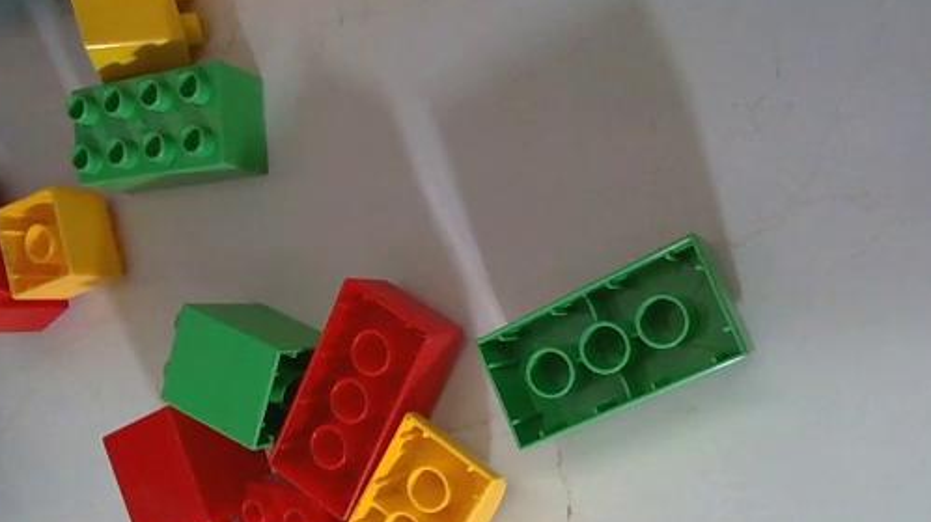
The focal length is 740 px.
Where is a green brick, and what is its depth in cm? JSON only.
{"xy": [648, 329], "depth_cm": 18.1}
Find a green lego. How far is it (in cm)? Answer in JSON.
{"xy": [241, 355], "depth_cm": 21.0}
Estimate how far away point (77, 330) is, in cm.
27.6
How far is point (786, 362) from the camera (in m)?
0.189
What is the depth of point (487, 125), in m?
0.212
